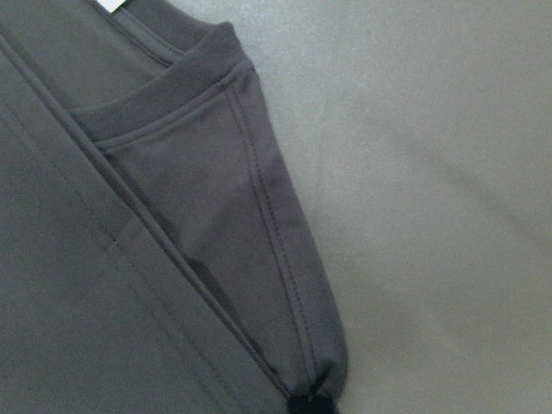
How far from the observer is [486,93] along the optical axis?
0.151 metres

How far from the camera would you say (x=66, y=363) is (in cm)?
17.0

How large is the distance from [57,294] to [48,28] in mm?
120

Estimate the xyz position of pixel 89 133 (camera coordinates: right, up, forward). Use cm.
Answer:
(-8.1, 3.1, 17.3)

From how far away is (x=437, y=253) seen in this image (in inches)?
5.87

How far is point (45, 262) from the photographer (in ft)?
0.571

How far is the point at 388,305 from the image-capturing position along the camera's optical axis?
15.0 centimetres

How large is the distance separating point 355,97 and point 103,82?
4.28 inches

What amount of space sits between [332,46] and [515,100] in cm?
7.2

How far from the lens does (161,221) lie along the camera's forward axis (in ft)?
0.541

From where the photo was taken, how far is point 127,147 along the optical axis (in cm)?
17.0

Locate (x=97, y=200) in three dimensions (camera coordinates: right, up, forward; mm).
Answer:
(-76, 2, 170)

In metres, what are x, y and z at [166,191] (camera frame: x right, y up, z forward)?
(-0.046, 0.006, 0.166)

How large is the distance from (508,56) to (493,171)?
4.4cm

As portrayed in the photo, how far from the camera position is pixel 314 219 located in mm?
156

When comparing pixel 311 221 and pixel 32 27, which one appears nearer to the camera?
pixel 311 221

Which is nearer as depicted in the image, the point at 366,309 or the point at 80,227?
the point at 366,309

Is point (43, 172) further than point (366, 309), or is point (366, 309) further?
point (43, 172)

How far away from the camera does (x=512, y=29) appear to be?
0.151 m

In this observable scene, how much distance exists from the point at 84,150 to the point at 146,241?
0.049 metres

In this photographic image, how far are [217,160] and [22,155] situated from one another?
9.1cm
